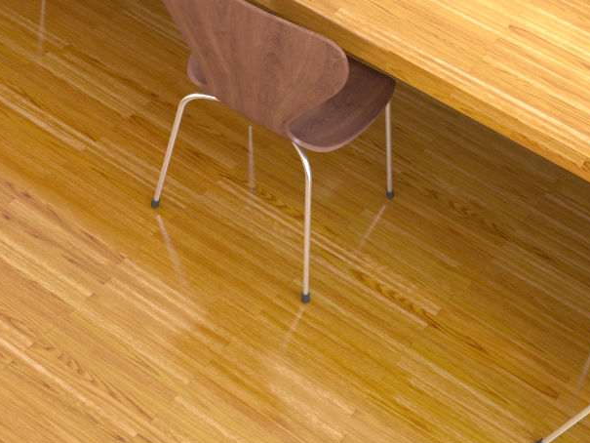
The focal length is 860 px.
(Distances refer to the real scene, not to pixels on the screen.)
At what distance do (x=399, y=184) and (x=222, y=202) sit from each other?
1.39ft

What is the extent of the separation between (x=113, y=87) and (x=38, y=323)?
679 mm

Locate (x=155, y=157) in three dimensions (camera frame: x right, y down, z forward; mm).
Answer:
(-326, -150, 2049)

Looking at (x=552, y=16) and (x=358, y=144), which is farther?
(x=358, y=144)

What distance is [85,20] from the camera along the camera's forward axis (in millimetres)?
2306

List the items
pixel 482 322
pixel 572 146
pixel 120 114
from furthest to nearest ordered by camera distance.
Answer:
pixel 120 114 > pixel 482 322 > pixel 572 146

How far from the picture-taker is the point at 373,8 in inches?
59.4

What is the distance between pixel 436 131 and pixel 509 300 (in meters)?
0.51

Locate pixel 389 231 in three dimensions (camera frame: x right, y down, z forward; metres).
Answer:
(0.22, 0.02, 1.98)

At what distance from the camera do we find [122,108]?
2.13 metres

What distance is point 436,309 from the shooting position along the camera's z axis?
6.11ft

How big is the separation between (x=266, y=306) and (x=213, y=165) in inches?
15.9

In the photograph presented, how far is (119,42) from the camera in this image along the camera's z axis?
89.4 inches

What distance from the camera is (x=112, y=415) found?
1.66 meters

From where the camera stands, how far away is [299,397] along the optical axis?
171 cm

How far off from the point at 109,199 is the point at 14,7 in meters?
0.69

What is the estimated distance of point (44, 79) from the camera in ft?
7.11

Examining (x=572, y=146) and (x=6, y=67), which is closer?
(x=572, y=146)

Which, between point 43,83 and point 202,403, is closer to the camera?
point 202,403

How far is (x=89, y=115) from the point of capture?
2.11m

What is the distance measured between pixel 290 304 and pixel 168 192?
0.40m

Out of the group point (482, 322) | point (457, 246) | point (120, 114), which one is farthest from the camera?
point (120, 114)

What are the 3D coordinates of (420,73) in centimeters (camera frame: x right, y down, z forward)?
(21, -25, 144)
